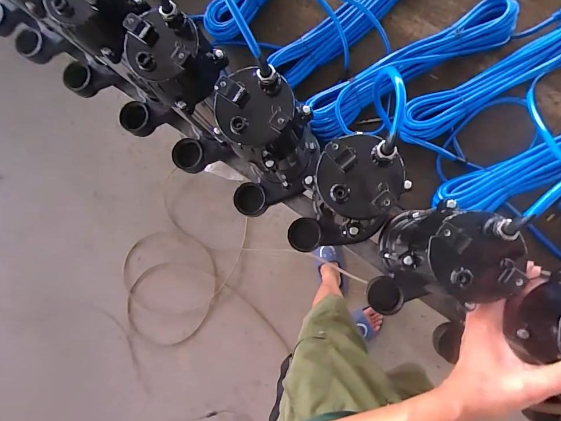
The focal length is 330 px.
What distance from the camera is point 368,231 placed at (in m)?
0.510

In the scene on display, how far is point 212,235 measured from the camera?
1.368 meters

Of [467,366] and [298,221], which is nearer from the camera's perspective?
[467,366]

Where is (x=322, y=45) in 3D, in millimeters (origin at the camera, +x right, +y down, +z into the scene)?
(69, -267, 533)

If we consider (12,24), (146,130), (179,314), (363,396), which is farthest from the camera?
(179,314)

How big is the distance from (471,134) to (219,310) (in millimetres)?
1158

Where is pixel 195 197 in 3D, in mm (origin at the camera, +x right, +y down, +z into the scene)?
(-349, -51, 1350)

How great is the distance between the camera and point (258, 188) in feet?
1.729

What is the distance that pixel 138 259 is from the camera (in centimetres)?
138.4

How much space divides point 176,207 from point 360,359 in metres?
1.038

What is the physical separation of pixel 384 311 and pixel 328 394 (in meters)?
0.157

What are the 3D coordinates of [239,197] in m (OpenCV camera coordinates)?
(-0.066, -0.020, 0.537)

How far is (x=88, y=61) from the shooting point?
605mm

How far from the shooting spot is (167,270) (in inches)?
56.34

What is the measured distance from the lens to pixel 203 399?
135.8cm

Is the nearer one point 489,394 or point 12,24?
point 489,394

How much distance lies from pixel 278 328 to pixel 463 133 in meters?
1.076

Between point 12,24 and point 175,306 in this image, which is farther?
point 175,306

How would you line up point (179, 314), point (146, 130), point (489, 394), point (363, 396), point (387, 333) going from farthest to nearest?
1. point (179, 314)
2. point (387, 333)
3. point (146, 130)
4. point (363, 396)
5. point (489, 394)

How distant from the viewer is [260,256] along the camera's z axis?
1403mm

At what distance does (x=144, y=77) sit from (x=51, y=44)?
0.448 meters

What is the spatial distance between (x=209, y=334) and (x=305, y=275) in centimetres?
47.0

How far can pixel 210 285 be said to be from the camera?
1.471 m
